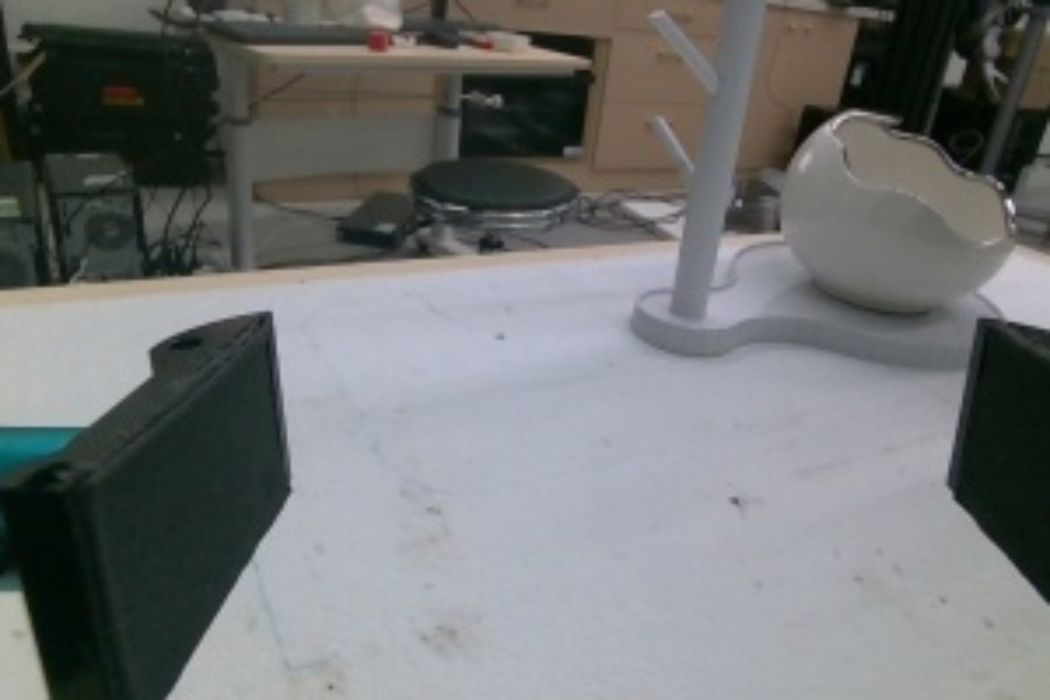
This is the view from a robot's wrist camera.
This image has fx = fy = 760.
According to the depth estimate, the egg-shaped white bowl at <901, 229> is 16 inches from the camera.
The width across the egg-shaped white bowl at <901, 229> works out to 5 inches.
